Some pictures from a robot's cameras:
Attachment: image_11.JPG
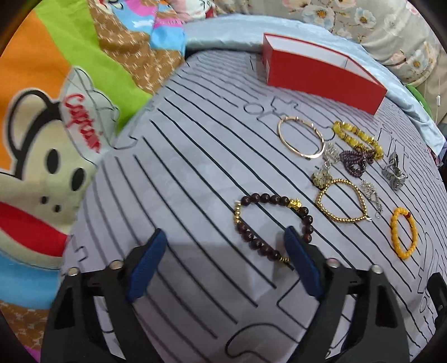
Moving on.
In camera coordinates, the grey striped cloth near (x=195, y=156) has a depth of 15.8 cm.
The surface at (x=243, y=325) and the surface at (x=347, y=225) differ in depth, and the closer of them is the surface at (x=243, y=325).
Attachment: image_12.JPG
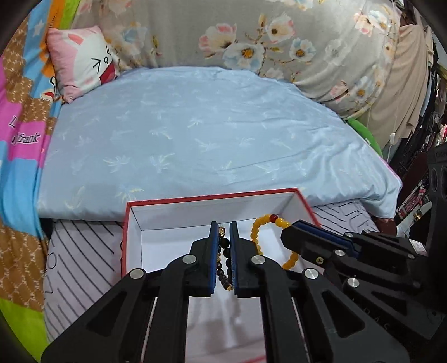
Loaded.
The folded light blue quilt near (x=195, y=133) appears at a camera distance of 34.0 cm.
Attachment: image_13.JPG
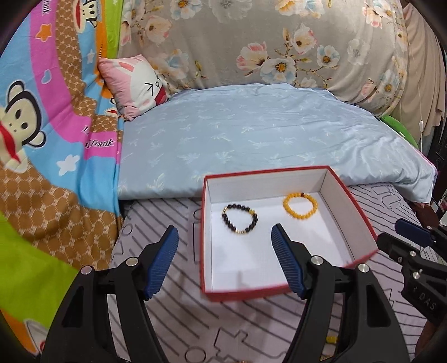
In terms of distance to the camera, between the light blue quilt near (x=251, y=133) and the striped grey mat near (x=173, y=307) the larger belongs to the light blue quilt.
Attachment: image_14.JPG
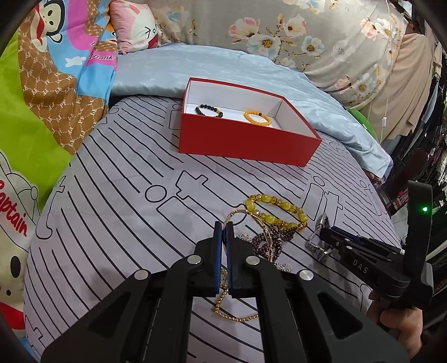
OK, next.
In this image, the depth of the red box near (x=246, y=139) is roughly 23.8 cm.
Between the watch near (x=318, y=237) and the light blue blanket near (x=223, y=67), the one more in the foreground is the watch.
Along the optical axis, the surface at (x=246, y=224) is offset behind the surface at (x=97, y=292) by 9.3 cm.
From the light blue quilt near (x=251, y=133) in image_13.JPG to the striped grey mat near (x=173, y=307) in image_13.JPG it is 42.7 cm.
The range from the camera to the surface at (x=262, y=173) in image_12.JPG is 29.2 cm.
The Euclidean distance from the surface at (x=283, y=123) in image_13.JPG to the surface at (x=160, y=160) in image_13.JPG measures 39.1 cm.
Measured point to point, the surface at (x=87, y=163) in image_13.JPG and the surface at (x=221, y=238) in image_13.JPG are 35.7 cm apart.
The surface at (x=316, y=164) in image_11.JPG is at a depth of 15.7 cm.
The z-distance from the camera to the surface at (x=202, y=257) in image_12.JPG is 8.1 cm.
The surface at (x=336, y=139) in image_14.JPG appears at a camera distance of 47.8 cm.
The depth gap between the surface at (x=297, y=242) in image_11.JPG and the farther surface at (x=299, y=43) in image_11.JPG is 18.2 cm.
